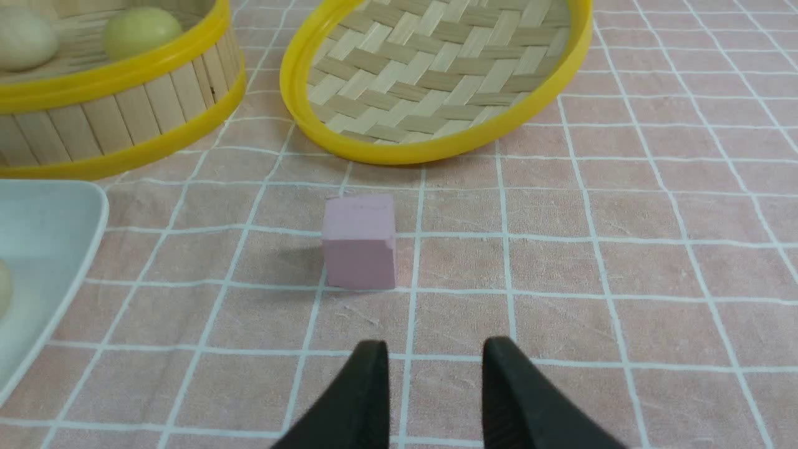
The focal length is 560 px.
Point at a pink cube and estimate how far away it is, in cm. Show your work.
Position in the image: (358, 231)
Edge pixels: (359, 196), (359, 289)
Size in the image = 289 - 196 = 93 px
Actual size ≈ 4.8 cm
Depth = focal length * actual size / size in the image = 560 * 4.8 / 93 = 28.9 cm
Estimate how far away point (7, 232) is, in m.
0.319
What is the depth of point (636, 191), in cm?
35.0
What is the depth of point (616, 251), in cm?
31.2
